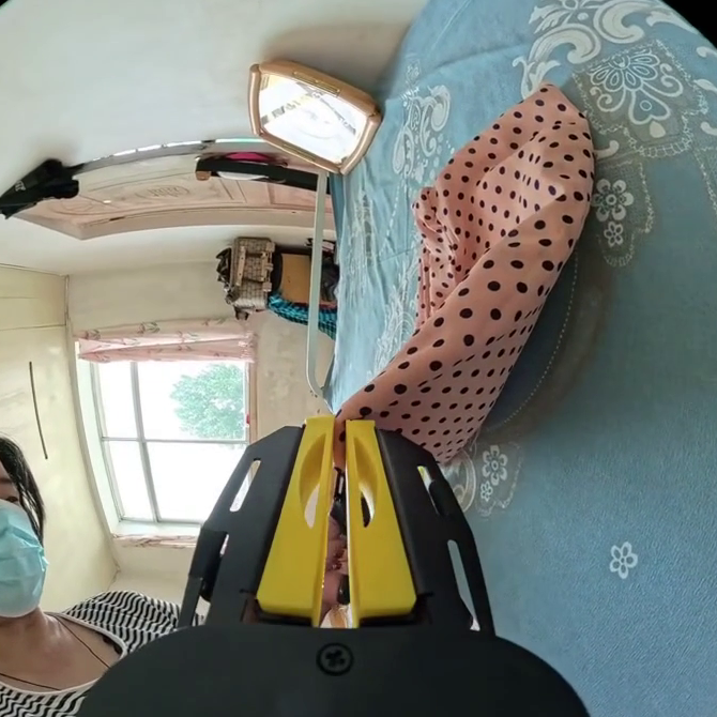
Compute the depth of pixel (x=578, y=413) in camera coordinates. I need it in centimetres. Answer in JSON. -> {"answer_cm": 21.5}
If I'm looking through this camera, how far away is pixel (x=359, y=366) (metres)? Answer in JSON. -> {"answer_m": 0.950}
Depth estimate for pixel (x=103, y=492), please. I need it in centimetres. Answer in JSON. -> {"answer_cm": 352.4}
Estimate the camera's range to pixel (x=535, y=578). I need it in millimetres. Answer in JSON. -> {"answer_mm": 213}
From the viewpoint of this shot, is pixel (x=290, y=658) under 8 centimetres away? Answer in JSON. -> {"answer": true}
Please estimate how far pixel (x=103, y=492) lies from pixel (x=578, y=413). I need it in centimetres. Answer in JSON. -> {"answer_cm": 592.3}
